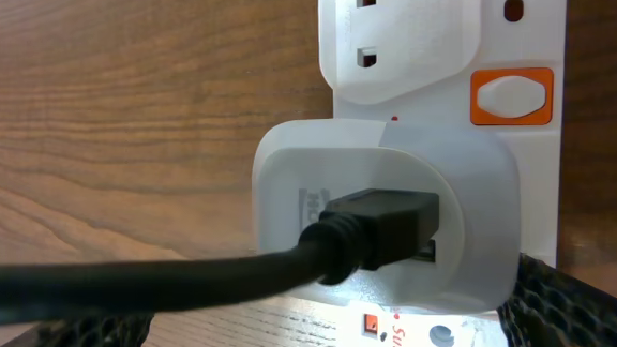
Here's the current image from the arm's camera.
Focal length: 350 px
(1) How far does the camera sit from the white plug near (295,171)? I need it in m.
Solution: 0.090 m.
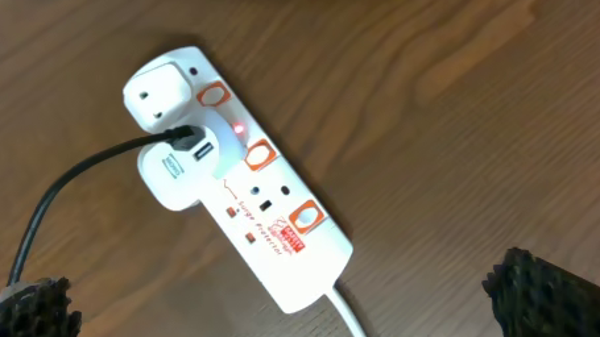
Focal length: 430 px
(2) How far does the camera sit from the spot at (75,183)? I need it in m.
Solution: 0.335 m.
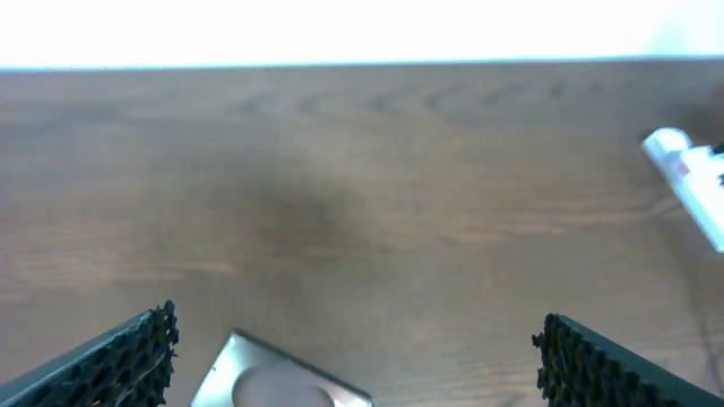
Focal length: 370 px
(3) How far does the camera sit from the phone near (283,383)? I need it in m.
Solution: 0.363 m.
